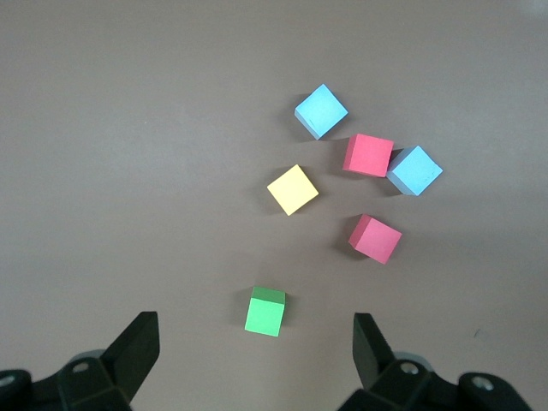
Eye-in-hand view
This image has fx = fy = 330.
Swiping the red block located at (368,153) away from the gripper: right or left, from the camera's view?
right
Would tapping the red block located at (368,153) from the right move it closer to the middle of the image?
yes
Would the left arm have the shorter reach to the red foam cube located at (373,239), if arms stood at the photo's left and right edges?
no
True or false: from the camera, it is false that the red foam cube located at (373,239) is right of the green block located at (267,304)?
false
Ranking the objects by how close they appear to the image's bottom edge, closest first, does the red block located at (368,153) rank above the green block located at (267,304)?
no
